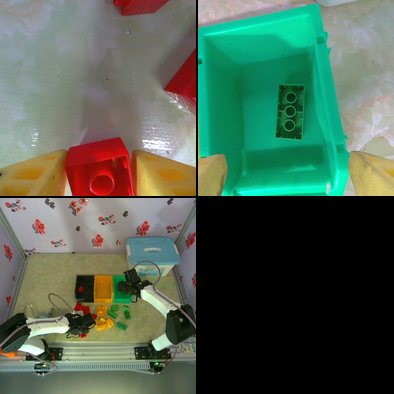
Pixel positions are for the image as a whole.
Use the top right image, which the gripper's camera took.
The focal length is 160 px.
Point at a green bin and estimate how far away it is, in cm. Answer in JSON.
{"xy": [222, 106], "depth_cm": 16.9}
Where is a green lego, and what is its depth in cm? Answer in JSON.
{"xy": [289, 111], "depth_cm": 18.7}
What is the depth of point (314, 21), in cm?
13.7
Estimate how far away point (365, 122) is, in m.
0.192
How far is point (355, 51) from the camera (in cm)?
20.5
